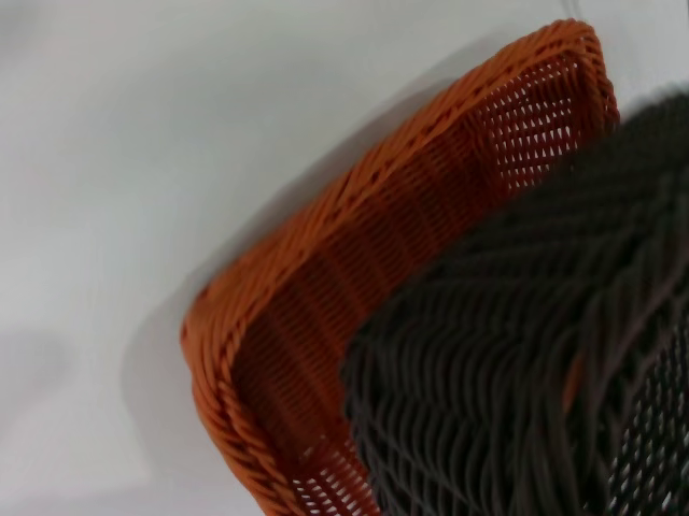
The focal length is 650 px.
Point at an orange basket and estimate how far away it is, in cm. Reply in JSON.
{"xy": [355, 259], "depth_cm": 38.0}
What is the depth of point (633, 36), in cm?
55.2
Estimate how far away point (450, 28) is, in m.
0.41
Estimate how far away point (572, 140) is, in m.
0.40
